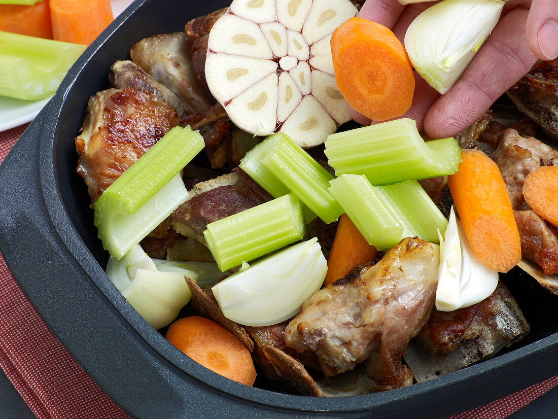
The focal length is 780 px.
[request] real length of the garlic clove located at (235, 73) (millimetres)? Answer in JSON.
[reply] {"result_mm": 32}
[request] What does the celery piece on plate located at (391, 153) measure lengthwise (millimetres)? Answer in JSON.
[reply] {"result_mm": 55}
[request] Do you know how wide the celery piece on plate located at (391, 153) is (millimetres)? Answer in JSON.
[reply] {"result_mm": 26}
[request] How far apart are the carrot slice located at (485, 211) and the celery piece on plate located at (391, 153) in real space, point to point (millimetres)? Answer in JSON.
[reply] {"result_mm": 43}
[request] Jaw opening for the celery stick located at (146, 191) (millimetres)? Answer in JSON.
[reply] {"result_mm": 26}
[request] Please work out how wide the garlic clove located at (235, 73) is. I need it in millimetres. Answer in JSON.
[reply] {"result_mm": 18}
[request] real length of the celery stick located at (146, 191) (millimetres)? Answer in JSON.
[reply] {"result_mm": 62}
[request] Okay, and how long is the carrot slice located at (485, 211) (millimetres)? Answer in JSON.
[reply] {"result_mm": 51}
